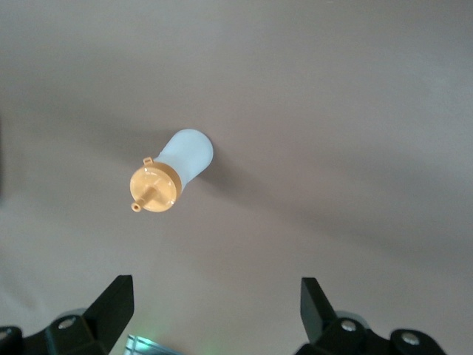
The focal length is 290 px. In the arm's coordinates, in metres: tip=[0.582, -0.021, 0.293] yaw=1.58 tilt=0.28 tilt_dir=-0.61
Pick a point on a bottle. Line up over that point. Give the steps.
Bottle: pixel (158, 183)
Where the gripper would land: (260, 153)
Error right in the image ~ -0.096 m
Error up in the image ~ 0.006 m, ignoring height (the point only appears below the landing spot because of the viewpoint)
Image right, in the arm's axes = (cos(yaw), sin(yaw)) = (cos(1.58), sin(1.58)) = (-0.009, 1.000)
Image up, in the arm's axes = (-sin(yaw), cos(yaw)) = (-1.000, -0.009)
Move = error right * image right + error up * image up = -0.096 * (-0.009, 1.000) + 0.006 * (-1.000, -0.009) = (-0.005, -0.096) m
New position = tip + move = (0.582, -0.021) + (-0.005, -0.096) = (0.577, -0.117) m
Length of the move = sqrt((-0.005)**2 + (-0.096)**2) = 0.096 m
Lined up before the move (within 0.02 m)? 0.096 >= 0.02, so no
